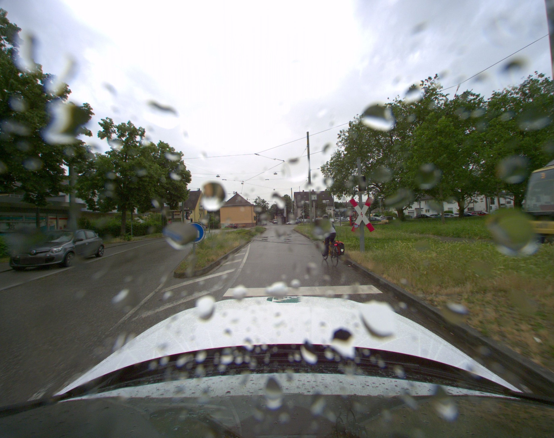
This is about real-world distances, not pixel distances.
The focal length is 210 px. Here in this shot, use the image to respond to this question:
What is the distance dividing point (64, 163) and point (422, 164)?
2733cm

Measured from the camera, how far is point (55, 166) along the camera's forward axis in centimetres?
1244

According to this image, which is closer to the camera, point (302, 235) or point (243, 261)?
point (243, 261)

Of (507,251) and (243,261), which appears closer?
(507,251)

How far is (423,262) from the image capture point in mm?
4874

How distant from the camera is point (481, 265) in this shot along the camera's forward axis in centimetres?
470

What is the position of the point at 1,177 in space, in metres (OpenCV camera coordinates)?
(-15.45, -2.19, 11.47)

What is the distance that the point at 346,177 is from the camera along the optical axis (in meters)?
33.2

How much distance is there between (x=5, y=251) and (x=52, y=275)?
6844mm

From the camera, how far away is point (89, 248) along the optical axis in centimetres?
1011

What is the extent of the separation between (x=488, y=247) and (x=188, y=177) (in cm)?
2931

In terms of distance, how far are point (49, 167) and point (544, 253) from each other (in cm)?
2344

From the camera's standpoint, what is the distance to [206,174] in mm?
6554

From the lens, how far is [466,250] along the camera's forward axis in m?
5.99

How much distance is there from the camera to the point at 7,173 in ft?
36.2

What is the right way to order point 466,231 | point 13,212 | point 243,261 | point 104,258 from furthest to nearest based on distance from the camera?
point 13,212, point 466,231, point 104,258, point 243,261

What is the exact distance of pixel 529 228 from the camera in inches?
283

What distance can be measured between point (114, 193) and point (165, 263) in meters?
18.8

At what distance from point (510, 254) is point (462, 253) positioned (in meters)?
0.97

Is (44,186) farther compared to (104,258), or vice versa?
(44,186)

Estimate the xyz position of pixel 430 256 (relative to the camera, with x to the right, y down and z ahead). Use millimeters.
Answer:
(3509, 903, 4855)

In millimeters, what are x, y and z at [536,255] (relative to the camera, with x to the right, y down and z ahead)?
(5833, 860, 4736)

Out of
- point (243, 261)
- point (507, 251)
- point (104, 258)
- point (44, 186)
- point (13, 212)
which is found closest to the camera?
point (507, 251)
